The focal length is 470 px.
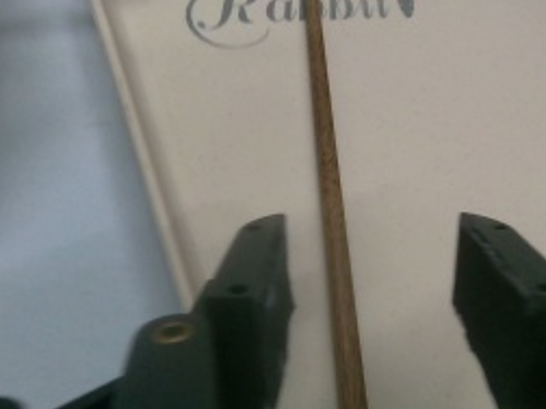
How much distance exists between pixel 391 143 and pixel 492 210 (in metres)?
0.043

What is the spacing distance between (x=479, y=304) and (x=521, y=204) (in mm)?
97

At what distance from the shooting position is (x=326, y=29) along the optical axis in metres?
0.181

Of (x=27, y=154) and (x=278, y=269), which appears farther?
(x=27, y=154)

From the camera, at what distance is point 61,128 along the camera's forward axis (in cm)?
14.0

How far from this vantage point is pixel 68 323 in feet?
0.383

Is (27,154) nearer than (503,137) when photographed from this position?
Yes

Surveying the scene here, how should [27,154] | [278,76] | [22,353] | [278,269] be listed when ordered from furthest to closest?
1. [278,76]
2. [27,154]
3. [22,353]
4. [278,269]

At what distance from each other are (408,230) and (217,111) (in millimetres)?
71

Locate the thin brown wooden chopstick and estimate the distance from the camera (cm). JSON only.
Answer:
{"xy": [332, 234], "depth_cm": 14.0}

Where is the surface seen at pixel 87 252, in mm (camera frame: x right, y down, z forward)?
(-47, 12, 126)

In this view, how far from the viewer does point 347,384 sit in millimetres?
120

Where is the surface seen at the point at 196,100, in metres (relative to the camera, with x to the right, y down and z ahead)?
(-0.023, -0.032, 0.152)

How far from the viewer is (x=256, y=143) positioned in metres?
0.150

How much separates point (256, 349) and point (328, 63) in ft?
0.414

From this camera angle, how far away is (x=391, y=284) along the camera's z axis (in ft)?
0.450

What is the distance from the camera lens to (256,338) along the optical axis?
0.073m

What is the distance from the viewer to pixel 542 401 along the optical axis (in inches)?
2.75
